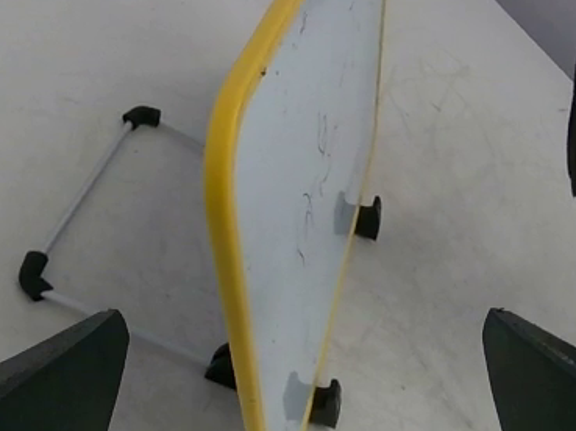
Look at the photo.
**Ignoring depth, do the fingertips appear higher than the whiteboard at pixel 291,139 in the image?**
no

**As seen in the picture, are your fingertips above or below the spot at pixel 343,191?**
below

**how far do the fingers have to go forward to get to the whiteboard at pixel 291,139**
54 millimeters

